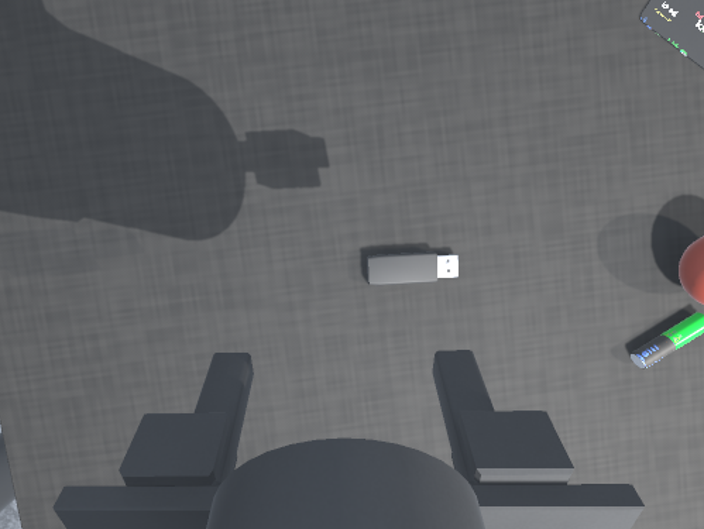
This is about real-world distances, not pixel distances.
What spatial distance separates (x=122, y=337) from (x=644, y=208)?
30.0 cm

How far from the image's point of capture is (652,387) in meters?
0.266

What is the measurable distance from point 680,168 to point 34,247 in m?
0.357

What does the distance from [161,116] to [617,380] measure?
0.295 m

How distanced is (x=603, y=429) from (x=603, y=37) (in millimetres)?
220

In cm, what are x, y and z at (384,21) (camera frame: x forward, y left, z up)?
(23.9, -1.6, 12.8)

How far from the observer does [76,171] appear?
229 millimetres

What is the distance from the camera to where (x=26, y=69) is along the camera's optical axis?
22.4 cm

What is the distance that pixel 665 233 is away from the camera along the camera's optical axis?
260mm

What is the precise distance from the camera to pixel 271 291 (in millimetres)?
242

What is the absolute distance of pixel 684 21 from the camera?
25.3 centimetres

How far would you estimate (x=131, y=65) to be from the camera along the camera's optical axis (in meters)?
0.229

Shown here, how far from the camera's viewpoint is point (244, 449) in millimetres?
246

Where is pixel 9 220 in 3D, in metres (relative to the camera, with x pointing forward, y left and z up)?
(0.227, 0.183, 0.023)
